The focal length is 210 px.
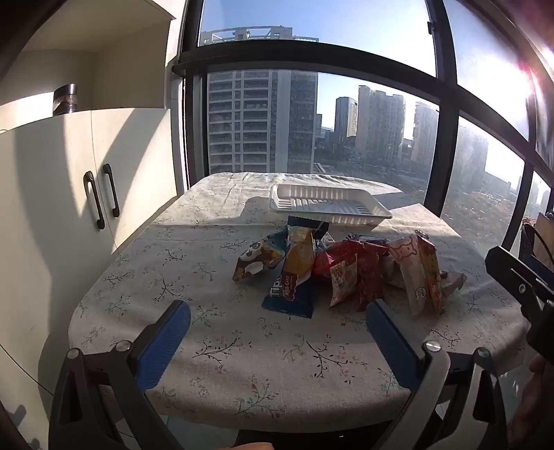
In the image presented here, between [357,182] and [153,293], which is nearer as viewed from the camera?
[153,293]

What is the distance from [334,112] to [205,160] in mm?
580

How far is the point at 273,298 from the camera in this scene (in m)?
0.248

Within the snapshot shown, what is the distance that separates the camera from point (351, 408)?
0.435 feet

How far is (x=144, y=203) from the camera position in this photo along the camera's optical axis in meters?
0.533

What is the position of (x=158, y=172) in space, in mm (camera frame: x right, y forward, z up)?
(-389, 590, 222)

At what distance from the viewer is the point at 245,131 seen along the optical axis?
2.595 feet

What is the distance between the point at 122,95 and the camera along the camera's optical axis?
1.647 feet

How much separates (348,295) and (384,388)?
0.397ft

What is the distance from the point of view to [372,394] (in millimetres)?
142

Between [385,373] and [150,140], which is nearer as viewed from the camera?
[385,373]

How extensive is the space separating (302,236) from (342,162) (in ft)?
2.311

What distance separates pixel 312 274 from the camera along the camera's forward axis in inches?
10.01

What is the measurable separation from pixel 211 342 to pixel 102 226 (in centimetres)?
37.3

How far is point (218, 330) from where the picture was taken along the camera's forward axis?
209 mm

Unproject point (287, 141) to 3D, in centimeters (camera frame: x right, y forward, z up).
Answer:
(4.1, 81.0, 41.0)

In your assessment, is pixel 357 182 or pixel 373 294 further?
pixel 357 182

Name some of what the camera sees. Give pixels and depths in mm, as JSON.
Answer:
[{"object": "blue-and-yellow roll cake pack", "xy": [294, 277], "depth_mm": 249}, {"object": "empty white ribbed plastic tray", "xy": [329, 204], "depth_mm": 542}, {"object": "round table", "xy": [242, 363], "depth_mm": 176}]
